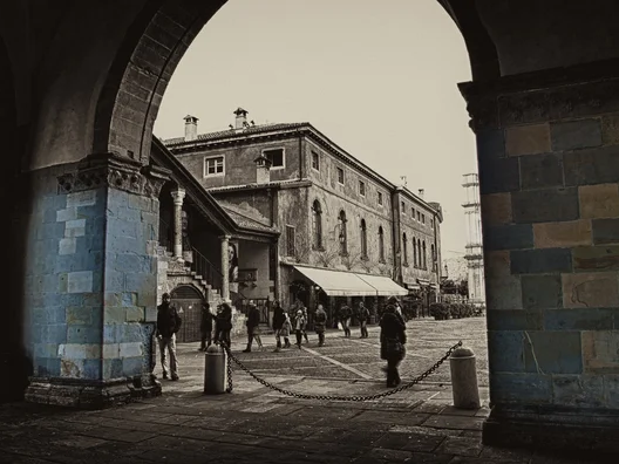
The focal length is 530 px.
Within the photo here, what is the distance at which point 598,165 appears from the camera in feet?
14.8

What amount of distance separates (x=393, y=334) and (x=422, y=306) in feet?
102

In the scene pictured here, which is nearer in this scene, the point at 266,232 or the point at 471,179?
the point at 266,232

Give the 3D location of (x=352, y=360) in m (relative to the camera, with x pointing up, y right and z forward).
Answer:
(-2.85, 0.95, 11.84)

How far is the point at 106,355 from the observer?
6.54 metres

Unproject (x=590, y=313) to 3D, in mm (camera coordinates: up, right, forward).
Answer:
(-677, 2332, 4401)

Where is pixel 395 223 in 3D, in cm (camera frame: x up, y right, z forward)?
(59, 576, 3565)

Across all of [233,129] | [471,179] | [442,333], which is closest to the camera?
[442,333]

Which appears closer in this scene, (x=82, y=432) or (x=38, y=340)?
(x=82, y=432)

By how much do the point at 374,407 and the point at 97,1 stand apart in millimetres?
6314

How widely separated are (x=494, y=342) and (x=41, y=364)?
224 inches

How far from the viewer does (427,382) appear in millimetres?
8211

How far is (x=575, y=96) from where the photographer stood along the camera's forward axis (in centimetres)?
465

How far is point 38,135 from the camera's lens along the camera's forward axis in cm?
755

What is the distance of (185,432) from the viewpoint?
5033mm

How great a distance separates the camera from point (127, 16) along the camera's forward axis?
689 cm

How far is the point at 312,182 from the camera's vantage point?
2425 centimetres

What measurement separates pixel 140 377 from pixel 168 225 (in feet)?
41.2

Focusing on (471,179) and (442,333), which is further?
(471,179)

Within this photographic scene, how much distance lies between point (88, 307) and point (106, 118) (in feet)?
7.91

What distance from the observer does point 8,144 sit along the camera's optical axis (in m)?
7.69

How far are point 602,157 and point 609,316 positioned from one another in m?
1.34

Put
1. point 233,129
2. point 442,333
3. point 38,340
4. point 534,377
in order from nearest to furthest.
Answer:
point 534,377 → point 38,340 → point 442,333 → point 233,129
